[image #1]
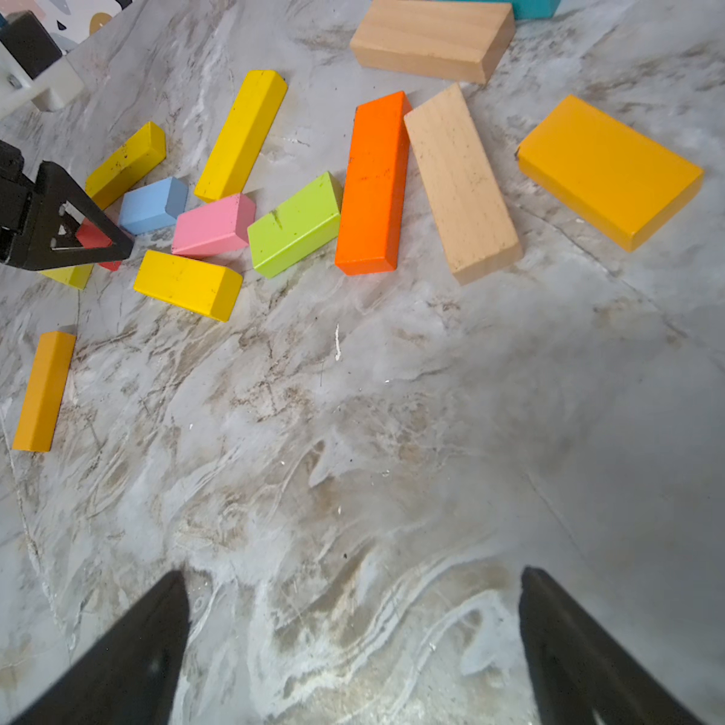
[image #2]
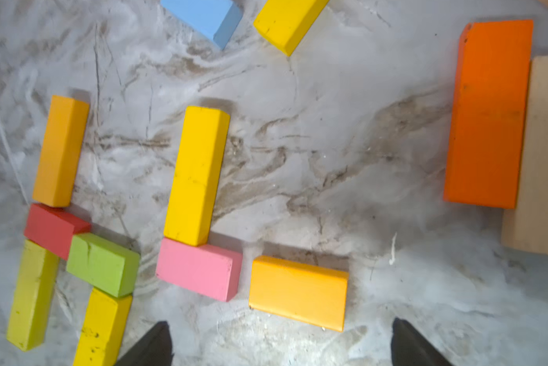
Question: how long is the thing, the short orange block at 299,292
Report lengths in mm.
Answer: around 59 mm

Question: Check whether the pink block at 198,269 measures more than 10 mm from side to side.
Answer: yes

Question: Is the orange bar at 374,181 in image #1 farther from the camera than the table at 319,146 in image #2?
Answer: yes

